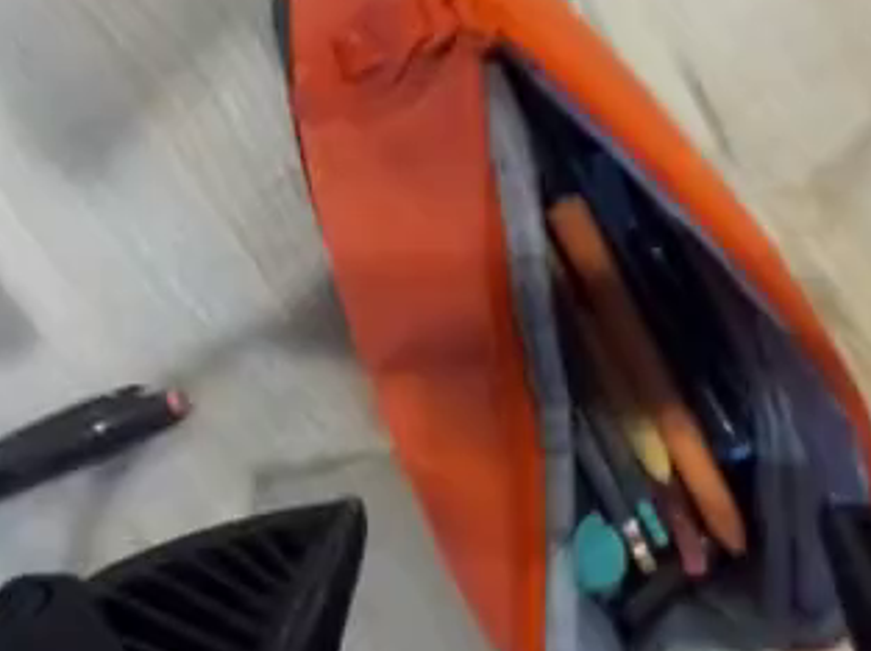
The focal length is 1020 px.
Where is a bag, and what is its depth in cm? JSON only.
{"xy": [502, 107], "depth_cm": 21.1}
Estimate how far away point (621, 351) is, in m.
0.28
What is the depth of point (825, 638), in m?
0.27
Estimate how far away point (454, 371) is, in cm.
24.2
